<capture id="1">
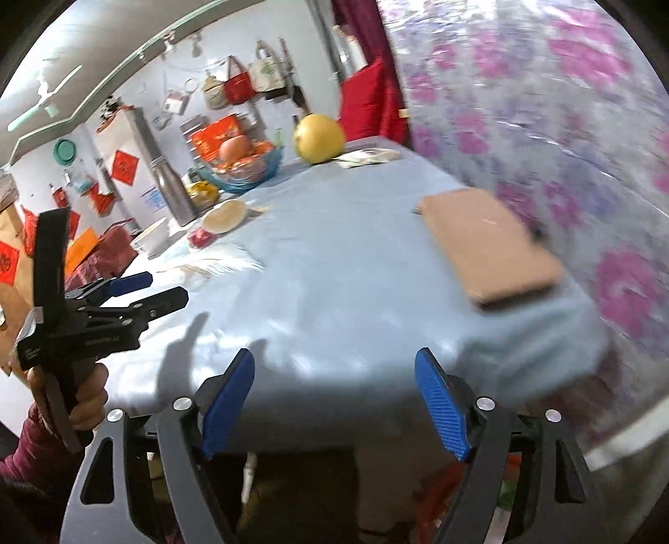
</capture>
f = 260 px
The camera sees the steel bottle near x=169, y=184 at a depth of 54.6 cm.
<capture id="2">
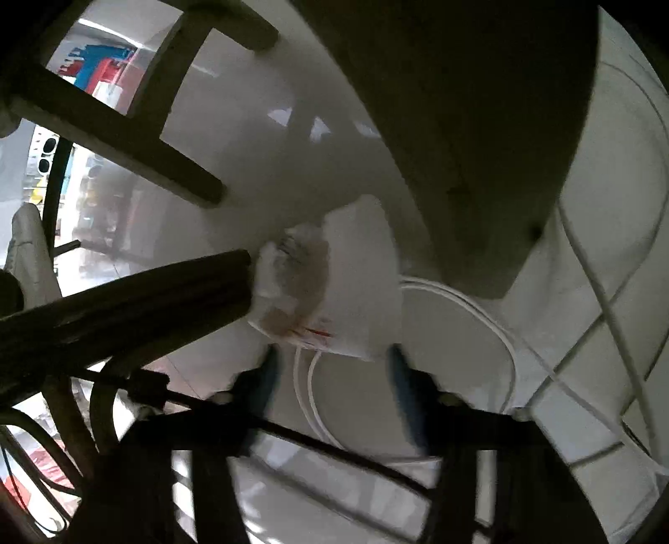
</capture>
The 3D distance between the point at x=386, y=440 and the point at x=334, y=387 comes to 5.8 cm.
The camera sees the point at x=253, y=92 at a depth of 21.0 cm.
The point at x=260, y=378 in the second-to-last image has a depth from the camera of 17.9 cm.
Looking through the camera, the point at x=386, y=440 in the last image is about 16.3 cm away.
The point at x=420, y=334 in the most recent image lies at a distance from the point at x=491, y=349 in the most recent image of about 5.0 cm.
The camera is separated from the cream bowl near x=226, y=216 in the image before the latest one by 41.8 cm.
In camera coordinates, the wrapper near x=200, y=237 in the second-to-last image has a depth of 41.0 cm.
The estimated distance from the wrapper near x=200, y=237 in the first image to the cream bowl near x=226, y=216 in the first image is 6.1 cm.
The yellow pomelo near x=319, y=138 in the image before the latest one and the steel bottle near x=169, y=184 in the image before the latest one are 41.2 cm apart.
